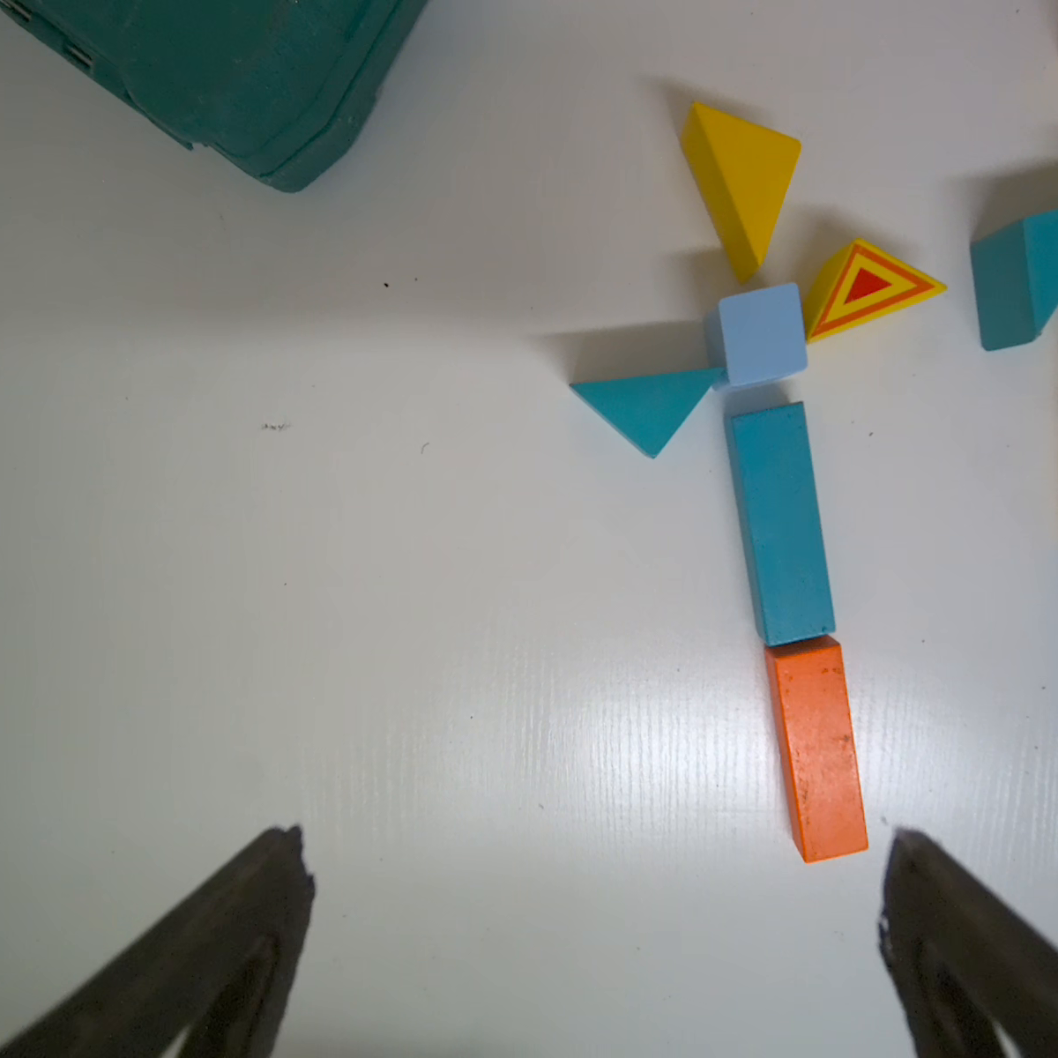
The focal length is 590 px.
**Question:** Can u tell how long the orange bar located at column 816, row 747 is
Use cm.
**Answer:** Probably 9.2cm.

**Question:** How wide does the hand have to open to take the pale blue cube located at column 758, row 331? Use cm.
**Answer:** 3.3cm or so.

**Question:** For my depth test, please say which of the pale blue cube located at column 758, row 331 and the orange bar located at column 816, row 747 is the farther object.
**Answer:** I'd go with the orange bar.

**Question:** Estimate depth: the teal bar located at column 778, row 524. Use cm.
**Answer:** That's 23.9cm.

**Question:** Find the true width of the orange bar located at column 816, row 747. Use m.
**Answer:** About 0.031m.

